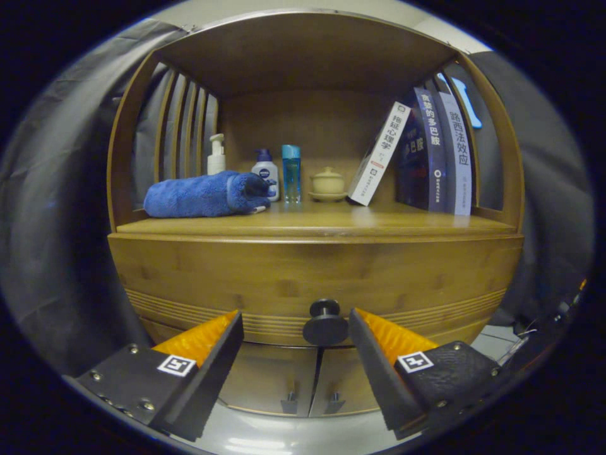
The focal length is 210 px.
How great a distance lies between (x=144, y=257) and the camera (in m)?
0.177

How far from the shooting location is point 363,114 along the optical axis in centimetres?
47.1

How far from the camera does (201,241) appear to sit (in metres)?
0.171

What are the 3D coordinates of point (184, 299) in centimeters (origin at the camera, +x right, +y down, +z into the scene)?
(-12.8, 8.9, 18.5)

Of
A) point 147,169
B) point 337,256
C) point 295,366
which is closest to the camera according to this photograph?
point 337,256

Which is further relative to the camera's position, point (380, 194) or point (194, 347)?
point (380, 194)

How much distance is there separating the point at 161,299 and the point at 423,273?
28.8 centimetres

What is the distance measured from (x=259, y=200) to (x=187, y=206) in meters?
0.108

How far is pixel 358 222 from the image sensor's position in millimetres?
204

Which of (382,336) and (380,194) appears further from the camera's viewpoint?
(380,194)

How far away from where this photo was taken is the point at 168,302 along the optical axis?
0.614 ft

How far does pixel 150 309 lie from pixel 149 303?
0.011 metres

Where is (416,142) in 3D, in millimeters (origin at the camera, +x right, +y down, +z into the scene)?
(216, -188, 321)

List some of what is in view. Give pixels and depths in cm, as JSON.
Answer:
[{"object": "blue towel", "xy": [204, 196], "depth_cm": 23.0}, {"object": "drawer", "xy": [315, 278], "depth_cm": 17.4}]

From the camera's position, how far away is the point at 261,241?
172 millimetres

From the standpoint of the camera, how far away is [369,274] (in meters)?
0.172

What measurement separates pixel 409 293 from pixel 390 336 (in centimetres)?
9.6

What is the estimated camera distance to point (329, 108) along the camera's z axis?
0.471 metres
